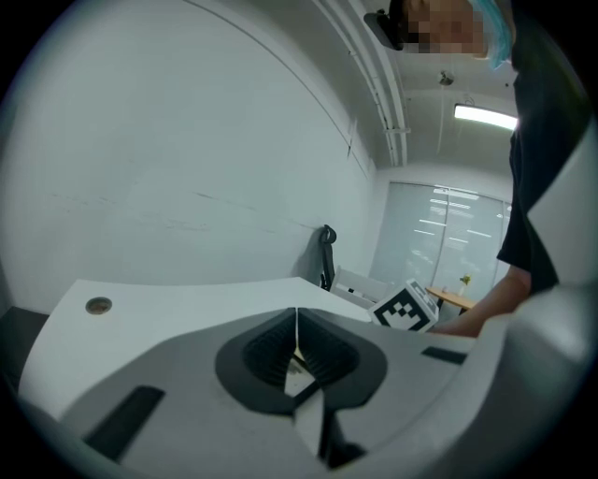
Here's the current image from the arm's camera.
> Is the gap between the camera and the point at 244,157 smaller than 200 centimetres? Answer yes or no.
Yes.
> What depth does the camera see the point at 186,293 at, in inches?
13 inches.
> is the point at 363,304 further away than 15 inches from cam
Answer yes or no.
Yes.
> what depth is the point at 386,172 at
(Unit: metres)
2.23 metres.
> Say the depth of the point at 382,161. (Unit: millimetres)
2277 millimetres.
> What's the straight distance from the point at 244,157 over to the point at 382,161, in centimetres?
272 centimetres.
